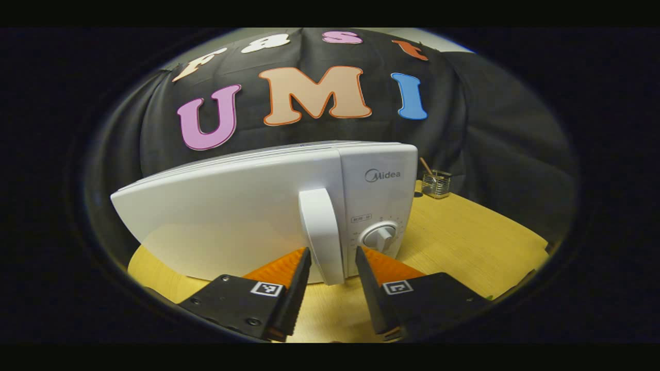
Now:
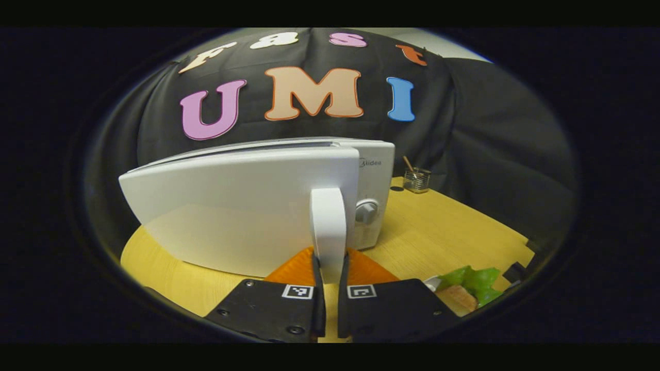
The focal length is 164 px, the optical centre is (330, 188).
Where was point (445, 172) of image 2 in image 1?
[463, 173]
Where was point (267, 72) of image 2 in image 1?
[261, 74]
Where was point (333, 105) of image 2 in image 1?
[338, 106]
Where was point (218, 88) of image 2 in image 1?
[213, 95]
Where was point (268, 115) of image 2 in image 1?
[267, 120]
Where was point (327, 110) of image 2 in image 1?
[331, 111]
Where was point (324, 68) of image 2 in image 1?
[322, 67]
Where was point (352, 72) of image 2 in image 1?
[353, 70]
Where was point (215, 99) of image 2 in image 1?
[211, 106]
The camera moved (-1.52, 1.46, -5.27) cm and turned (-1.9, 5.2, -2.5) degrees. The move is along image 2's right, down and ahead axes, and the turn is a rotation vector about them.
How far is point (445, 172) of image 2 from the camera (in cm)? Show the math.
Match in image 1: (463, 173)
Lens distortion: too large to triangulate
Estimated depth ≈ 76.6 cm
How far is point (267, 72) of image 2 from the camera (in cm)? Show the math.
Match in image 1: (261, 74)
Lens distortion: too large to triangulate
Estimated depth ≈ 40.2 cm
